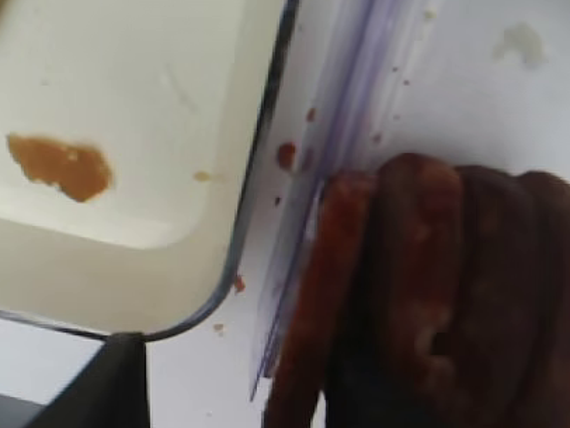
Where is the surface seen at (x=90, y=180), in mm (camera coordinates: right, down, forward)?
(-48, -8, 166)

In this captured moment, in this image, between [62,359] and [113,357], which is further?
[62,359]

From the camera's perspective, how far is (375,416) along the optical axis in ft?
0.299

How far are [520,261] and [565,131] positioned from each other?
4.9 cm

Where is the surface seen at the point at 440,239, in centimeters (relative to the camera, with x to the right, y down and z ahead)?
(2.6, 0.4, 11.6)

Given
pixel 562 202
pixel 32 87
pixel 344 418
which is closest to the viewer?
pixel 344 418

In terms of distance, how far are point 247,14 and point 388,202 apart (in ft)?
0.169

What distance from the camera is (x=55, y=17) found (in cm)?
14.5

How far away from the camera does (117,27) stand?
145 millimetres

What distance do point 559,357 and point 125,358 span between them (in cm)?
7.0

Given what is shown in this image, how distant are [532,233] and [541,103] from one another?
43 millimetres

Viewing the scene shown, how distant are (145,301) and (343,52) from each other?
2.96 inches

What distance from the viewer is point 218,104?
0.153 m

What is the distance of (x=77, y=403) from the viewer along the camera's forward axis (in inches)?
3.60

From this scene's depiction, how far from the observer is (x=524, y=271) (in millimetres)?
117

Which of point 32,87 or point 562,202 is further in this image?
point 32,87

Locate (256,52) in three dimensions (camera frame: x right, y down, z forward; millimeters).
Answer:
(-6, -35, 146)

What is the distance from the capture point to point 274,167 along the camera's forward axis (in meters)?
0.164

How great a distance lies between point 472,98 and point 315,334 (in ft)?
0.223

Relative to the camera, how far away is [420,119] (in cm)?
15.4

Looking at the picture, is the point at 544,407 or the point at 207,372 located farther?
the point at 207,372

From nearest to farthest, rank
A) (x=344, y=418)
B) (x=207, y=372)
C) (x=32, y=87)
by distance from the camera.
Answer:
(x=344, y=418) → (x=32, y=87) → (x=207, y=372)

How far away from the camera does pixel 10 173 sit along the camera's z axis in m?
0.166
